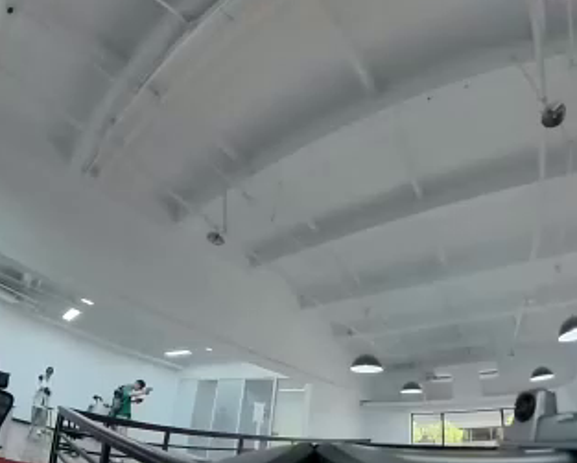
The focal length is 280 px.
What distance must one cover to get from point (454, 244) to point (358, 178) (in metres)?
1.73

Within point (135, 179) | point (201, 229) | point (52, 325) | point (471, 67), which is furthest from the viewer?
point (52, 325)

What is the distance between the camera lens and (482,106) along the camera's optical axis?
6.790 ft

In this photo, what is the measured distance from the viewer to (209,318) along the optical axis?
11.298 feet

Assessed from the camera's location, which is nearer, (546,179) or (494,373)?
(546,179)

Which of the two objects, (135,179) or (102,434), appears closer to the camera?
(102,434)

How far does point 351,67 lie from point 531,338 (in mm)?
6152

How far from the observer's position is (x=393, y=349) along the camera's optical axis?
558.8 cm

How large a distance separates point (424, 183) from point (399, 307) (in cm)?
272.4

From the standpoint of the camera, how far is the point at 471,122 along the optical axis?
7.271 ft

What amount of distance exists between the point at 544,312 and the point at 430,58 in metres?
4.82

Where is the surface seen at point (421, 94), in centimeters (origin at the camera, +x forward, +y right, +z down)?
(200.2, 98.3, -108.7)

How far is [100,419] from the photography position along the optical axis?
6.538 ft

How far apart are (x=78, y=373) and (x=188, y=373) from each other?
95.88 inches

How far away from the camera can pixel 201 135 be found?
2597 millimetres

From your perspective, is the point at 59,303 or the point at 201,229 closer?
the point at 201,229

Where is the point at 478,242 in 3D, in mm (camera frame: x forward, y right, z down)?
(3339, 2550, 44)

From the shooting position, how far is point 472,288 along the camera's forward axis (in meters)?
3.97

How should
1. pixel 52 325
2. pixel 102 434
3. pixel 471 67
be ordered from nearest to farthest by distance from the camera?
pixel 102 434 < pixel 471 67 < pixel 52 325

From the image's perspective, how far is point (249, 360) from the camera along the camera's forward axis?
4.04 m

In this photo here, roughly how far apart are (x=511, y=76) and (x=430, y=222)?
1.84m

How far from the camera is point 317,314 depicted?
5310 millimetres

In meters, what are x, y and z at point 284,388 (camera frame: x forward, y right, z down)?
(4.980, -0.103, 3.116)
